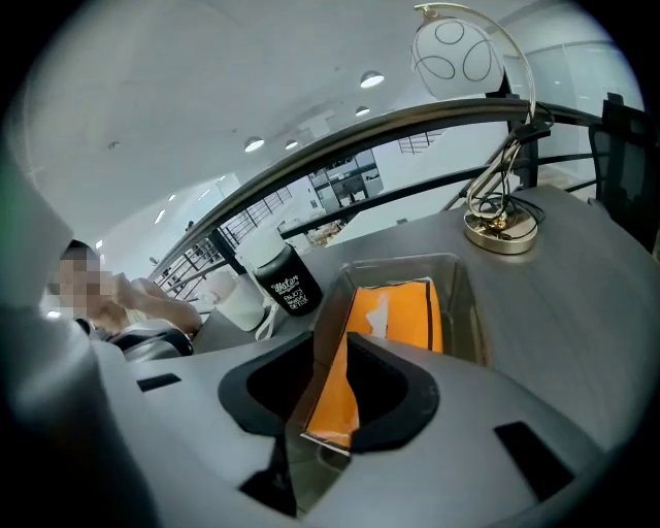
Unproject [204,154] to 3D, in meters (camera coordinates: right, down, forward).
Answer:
(-3.361, -2.801, 3.038)

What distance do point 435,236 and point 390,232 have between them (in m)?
0.111

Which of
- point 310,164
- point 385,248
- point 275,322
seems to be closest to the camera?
point 275,322

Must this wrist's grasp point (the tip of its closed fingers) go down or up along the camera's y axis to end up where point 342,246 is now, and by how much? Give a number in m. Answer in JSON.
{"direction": "up", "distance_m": 0.084}

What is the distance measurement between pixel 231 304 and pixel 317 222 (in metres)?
0.397

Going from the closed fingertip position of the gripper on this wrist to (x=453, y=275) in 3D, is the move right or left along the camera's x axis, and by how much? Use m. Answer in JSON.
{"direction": "right", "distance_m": 0.133}

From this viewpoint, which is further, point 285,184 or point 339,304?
point 285,184

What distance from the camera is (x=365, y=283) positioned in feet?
0.607

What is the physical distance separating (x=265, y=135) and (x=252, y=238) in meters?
5.696

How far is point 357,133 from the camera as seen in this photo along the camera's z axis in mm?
338

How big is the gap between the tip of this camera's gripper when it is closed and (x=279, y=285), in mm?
142

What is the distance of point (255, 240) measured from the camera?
214mm

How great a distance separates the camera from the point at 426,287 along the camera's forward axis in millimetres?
144

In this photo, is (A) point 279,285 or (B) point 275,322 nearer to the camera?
(A) point 279,285

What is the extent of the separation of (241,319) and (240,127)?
5046 millimetres

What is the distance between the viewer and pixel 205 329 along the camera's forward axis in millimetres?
375

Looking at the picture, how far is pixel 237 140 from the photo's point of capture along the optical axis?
3467 mm

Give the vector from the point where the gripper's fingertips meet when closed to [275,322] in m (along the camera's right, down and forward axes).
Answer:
(-0.100, 0.073, 0.180)

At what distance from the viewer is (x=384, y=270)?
0.565 feet

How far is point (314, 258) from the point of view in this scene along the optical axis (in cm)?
43.2

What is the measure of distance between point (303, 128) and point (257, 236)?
20.426ft

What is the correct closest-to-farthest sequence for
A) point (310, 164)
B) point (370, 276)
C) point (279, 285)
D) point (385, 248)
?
1. point (370, 276)
2. point (279, 285)
3. point (385, 248)
4. point (310, 164)

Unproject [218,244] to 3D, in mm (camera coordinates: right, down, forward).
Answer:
(-540, -65, 658)

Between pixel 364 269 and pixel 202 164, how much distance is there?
18.065 feet

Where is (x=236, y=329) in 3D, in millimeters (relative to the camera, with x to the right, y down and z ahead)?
(-222, 169, 320)

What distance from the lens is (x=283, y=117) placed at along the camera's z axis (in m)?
3.566
